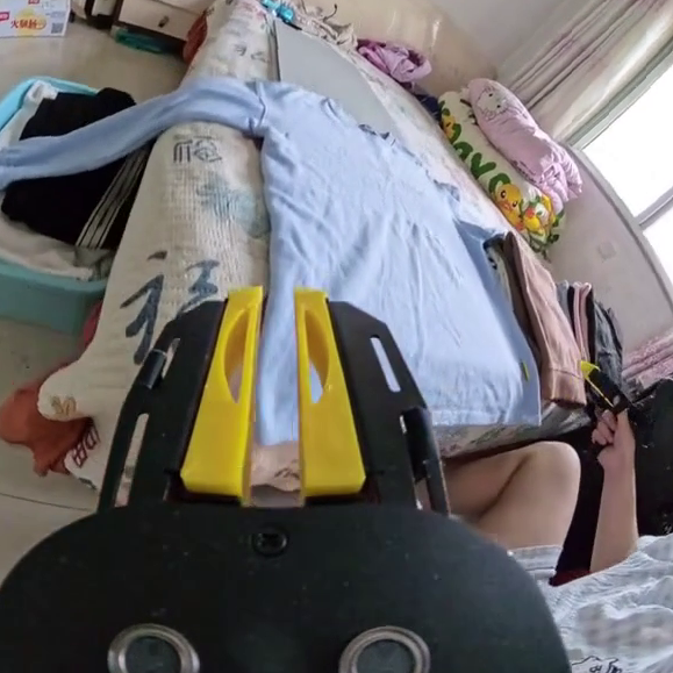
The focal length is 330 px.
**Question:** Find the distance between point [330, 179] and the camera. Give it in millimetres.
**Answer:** Its depth is about 455mm.

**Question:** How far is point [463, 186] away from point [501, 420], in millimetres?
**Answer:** Just about 913mm.

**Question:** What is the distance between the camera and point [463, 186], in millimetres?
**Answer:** 1105mm, roughly.

